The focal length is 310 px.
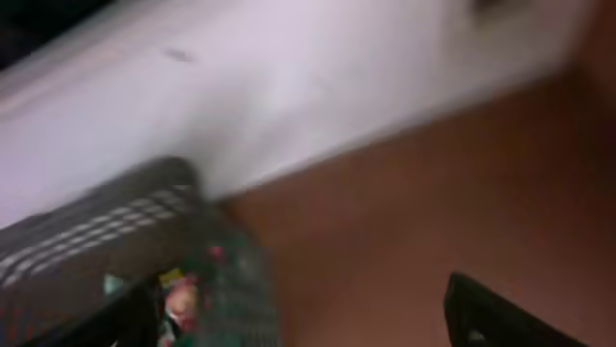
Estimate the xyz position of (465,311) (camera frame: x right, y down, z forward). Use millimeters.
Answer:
(43, 37, 82)

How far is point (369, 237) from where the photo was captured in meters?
0.561

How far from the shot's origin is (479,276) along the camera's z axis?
477 mm

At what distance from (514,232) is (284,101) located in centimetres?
42.2

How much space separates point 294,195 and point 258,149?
0.419 feet

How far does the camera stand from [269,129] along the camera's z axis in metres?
0.554

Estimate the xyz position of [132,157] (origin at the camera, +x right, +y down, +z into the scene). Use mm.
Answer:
(-301, -26, 541)

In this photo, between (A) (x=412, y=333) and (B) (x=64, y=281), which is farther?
(B) (x=64, y=281)

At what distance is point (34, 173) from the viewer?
52.2 cm

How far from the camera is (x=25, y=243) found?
478 millimetres

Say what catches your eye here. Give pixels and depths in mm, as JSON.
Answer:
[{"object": "basket", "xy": [96, 240], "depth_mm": 512}]

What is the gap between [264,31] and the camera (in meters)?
0.406

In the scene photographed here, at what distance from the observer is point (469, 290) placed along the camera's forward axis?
0.082 meters

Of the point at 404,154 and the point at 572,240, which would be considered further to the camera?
the point at 404,154

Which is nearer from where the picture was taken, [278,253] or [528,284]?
[528,284]

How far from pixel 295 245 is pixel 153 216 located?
257mm

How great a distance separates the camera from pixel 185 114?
49.0cm

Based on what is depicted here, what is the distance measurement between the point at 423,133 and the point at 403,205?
0.162 m
